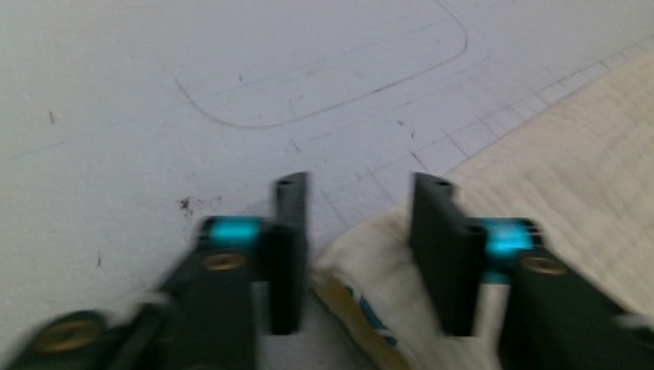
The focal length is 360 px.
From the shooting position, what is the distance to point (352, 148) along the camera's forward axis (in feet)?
0.443

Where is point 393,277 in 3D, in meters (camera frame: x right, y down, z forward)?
(0.016, 0.023, 0.090)

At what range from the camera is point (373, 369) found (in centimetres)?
8.9

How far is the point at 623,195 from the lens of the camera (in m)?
0.144

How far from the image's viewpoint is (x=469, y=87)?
0.165m

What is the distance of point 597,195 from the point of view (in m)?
0.142

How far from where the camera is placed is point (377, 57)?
0.166 meters

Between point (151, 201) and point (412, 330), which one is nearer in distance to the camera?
point (412, 330)

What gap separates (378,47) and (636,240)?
0.421ft

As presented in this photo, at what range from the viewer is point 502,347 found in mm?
69

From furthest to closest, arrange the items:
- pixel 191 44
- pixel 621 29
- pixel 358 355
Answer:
1. pixel 621 29
2. pixel 191 44
3. pixel 358 355

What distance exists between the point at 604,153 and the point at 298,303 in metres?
0.153

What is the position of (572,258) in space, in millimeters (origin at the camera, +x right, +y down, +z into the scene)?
(82, 25, 121)

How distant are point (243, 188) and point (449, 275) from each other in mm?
70

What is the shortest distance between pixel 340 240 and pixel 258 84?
0.081 m

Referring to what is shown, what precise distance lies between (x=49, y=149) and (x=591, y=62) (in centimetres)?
24.8

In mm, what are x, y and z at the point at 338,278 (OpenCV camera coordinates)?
(3, 22, 85)

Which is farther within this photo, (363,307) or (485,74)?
(485,74)

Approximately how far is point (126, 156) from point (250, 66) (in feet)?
0.201

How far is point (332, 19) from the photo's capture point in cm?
17.6

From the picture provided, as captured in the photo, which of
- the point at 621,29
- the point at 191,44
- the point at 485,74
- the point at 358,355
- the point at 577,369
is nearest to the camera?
the point at 577,369

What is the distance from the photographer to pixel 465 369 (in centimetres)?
8.2

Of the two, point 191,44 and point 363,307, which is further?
point 191,44
